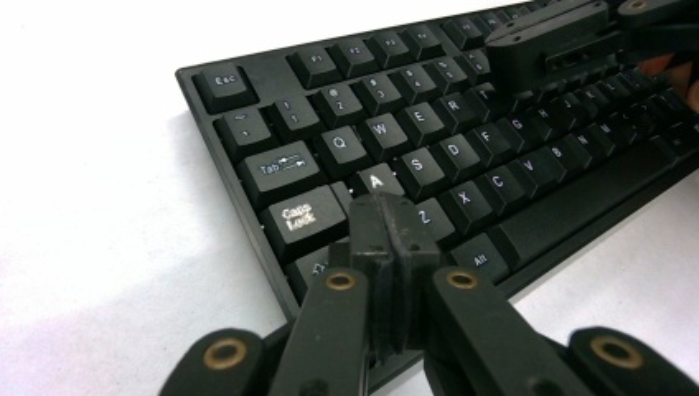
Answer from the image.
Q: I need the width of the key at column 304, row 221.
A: About 18 millimeters
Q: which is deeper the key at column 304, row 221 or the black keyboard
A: The black keyboard
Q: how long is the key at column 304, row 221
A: About 25 millimeters
